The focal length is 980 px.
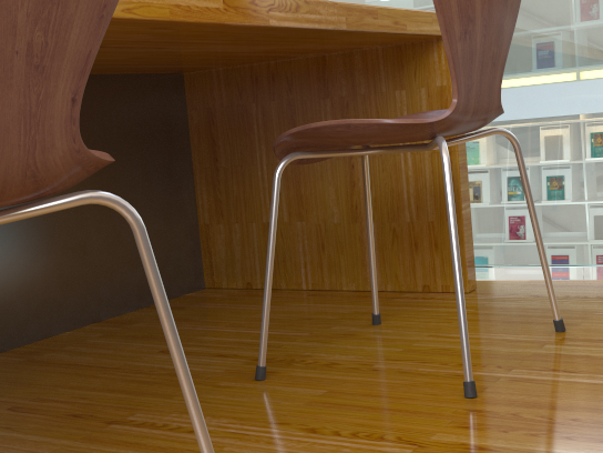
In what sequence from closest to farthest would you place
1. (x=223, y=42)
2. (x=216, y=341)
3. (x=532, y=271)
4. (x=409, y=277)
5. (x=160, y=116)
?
(x=223, y=42) < (x=216, y=341) < (x=409, y=277) < (x=160, y=116) < (x=532, y=271)

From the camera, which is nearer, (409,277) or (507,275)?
(409,277)

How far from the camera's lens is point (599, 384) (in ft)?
4.61

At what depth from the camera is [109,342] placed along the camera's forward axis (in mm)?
1981

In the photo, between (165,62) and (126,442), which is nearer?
(126,442)

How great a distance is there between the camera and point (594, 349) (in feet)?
5.25

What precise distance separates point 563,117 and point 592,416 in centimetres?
102

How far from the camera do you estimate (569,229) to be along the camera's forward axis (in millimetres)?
2177

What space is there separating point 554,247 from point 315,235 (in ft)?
1.80

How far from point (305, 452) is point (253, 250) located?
1.25m

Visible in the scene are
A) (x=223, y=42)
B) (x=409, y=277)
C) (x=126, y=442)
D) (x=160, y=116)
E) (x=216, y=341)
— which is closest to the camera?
(x=126, y=442)

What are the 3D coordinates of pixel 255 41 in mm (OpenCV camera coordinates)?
(-83, -333, 1769)

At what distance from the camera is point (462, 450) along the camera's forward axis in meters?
1.19

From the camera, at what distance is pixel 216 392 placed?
153 cm

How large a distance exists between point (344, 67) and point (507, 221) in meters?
0.51

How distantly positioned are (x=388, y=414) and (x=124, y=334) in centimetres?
85

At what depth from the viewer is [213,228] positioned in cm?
251

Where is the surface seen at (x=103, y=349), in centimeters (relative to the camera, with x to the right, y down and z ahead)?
(-39, 24, 192)

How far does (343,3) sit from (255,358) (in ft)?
2.10

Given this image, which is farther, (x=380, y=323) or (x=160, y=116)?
(x=160, y=116)

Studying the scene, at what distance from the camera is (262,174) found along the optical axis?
240 cm

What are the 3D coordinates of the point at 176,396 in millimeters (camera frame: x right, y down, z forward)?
(-195, 265, 1529)

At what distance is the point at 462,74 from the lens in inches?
58.1
